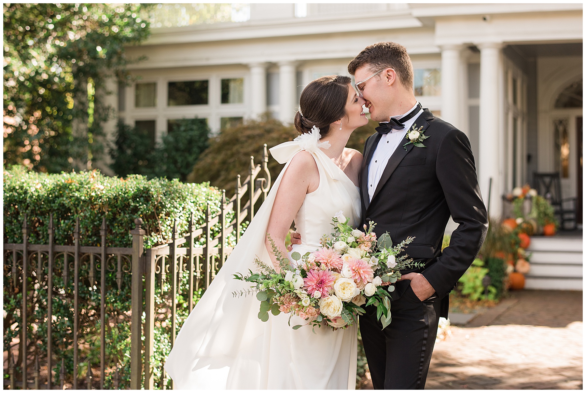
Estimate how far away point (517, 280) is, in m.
9.141
